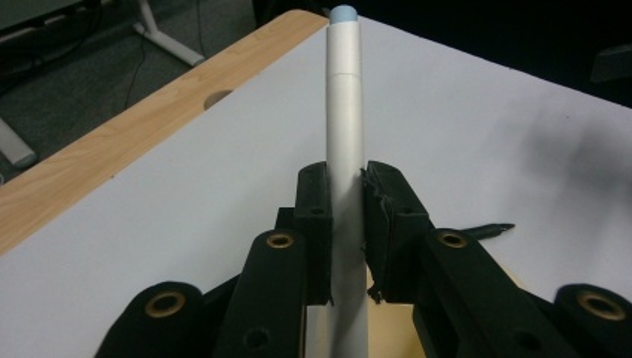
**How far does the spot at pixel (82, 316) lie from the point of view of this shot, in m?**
About 0.223 m from the camera.

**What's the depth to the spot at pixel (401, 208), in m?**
Estimated at 0.077 m.

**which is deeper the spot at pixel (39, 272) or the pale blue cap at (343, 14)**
The spot at pixel (39, 272), it's more distant.

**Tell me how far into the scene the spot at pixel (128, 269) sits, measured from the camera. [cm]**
Maybe 24.4 cm.

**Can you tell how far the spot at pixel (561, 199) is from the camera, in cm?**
Looks like 29.1 cm.

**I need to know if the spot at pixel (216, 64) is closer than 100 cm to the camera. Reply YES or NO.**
YES

